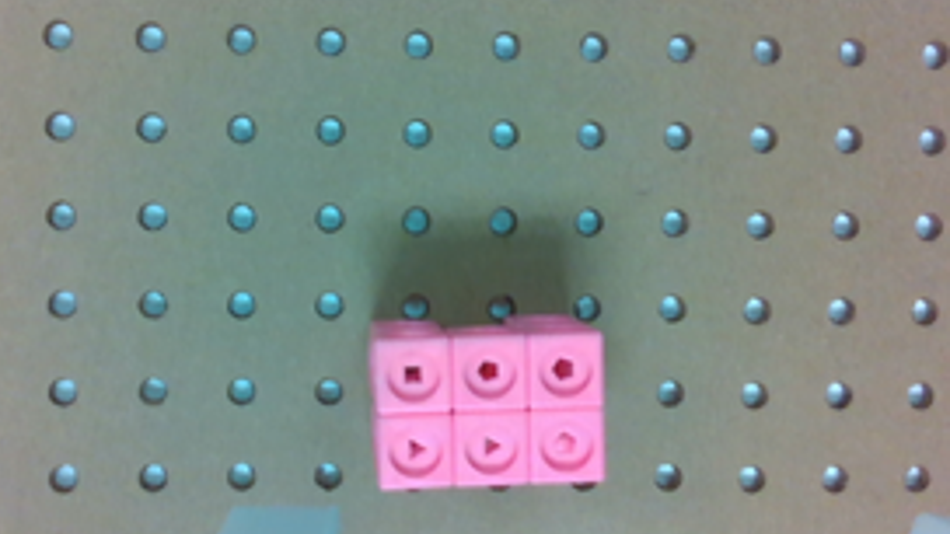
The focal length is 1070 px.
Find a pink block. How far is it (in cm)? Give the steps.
Position in the image: (490, 441)
Edge pixels: (490, 413), (490, 483)
Size in pixels = 483 - 413 = 70 px
Real size ~ 1.8 cm
Distance from the camera = focal length * real size / size in pixels = 1070 * 1.8 / 70 = 27.5 cm
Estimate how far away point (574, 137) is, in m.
0.312
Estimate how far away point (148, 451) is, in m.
0.312
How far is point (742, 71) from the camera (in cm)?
31.4
